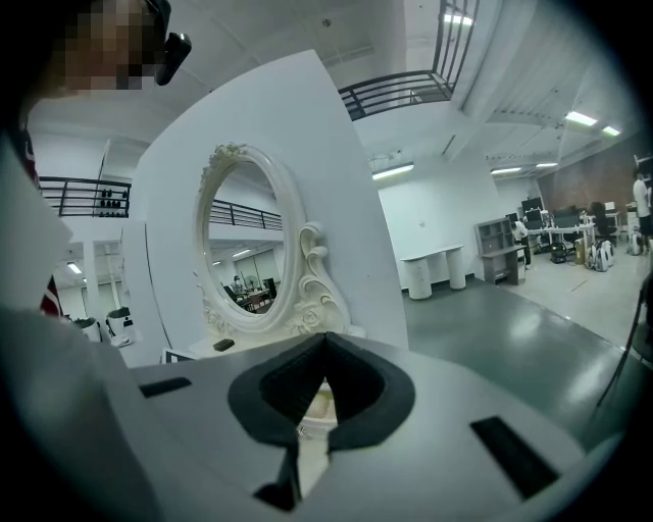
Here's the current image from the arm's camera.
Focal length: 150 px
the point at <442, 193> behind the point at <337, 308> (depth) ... 2076 millimeters
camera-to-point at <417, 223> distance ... 2642 millimeters
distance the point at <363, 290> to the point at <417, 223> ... 2887 millimeters
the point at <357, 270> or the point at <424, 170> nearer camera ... the point at <357, 270>
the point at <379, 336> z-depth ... 376 millimeters
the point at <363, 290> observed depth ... 384 millimeters
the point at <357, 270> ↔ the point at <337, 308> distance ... 107 millimeters
